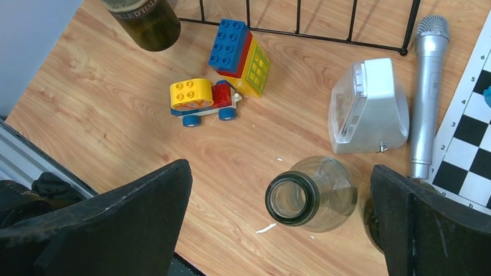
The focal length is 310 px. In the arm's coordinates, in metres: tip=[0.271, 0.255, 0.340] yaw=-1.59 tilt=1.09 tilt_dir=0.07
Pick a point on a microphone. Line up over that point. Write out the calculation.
Microphone: at (426, 97)
Where the gripper would land: (289, 171)
Error right in the image ≈ 0.144 m
Error up in the image ≈ 0.118 m
Image right, in the arm's axes = (cos(yaw), sin(yaw)) = (cos(-1.59), sin(-1.59)) = (-0.019, -1.000)
Image up, in the arm's axes = (-sin(yaw), cos(yaw)) = (1.000, -0.019)
Move = error right × image right + error up × image up = 0.144 × (-0.019, -1.000) + 0.118 × (1.000, -0.019) = (0.115, -0.146) m
Goal = tip + move = (0.271, 0.255) + (0.115, -0.146) = (0.386, 0.109) m
Length of the move = √(0.115² + (-0.146)²) = 0.186 m
Lined up before moving (within 0.02 m)? 0.186 ≥ 0.02, so no
